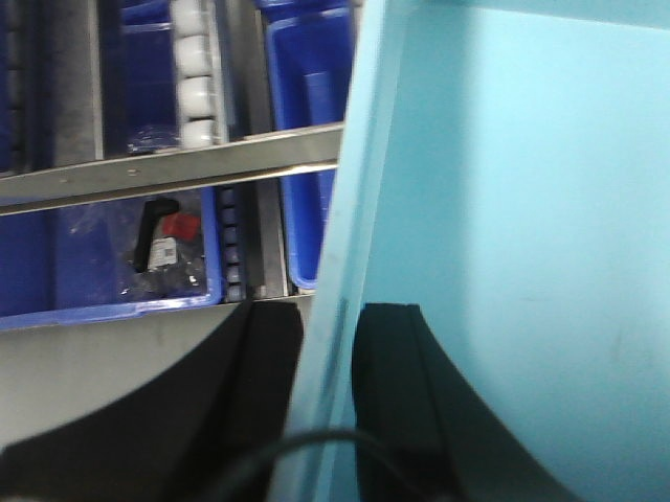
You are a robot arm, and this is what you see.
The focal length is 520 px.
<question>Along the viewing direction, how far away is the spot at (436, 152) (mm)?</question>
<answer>I'd estimate 193 mm.</answer>
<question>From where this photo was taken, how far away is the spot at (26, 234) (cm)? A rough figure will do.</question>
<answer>Looks like 92 cm.</answer>
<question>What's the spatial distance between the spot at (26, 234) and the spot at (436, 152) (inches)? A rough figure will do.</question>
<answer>About 37 in apart.</answer>
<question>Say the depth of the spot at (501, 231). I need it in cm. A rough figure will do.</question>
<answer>The depth is 18 cm.</answer>
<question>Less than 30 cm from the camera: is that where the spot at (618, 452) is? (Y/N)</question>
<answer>Y</answer>
